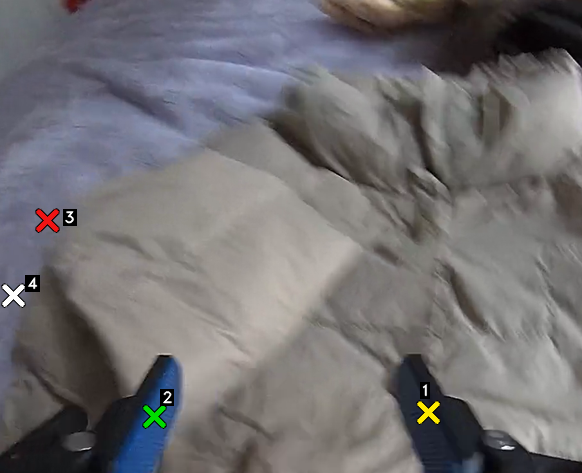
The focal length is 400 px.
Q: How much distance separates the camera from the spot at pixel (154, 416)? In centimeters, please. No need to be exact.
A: 8
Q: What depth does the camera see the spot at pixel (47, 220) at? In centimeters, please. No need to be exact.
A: 29
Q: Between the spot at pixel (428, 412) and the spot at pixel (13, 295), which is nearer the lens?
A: spot at pixel (428, 412)
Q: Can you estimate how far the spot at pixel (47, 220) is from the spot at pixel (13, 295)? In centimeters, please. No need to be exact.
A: 7
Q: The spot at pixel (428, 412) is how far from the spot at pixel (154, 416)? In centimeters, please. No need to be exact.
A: 7
